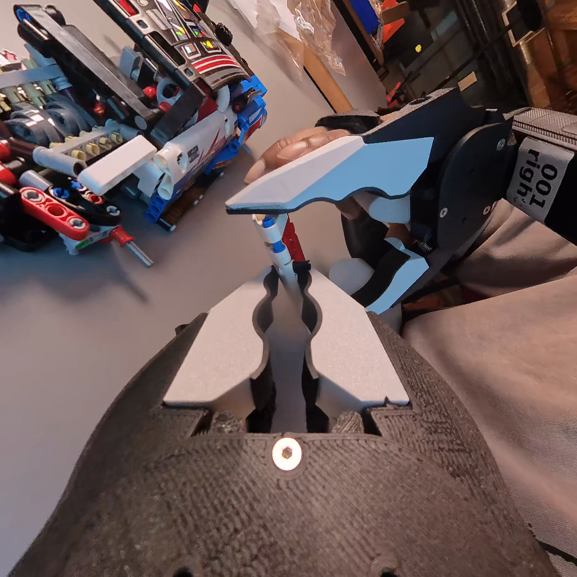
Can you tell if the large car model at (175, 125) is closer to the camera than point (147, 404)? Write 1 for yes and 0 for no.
0
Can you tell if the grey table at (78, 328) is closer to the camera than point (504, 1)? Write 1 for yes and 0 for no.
1
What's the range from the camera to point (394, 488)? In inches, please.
About 1.8 in from the camera.
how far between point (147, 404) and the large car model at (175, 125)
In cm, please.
About 13.0 cm.
